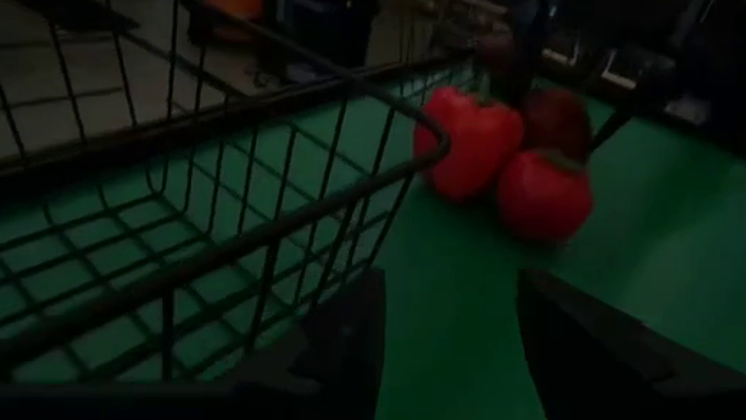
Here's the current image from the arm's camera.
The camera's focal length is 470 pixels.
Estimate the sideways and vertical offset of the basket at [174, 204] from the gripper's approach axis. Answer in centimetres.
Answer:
left 16 centimetres, then down 4 centimetres
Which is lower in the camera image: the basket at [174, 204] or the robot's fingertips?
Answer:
the robot's fingertips
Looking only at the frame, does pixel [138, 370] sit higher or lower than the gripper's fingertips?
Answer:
lower
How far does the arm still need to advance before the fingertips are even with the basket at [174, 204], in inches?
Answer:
about 7 inches
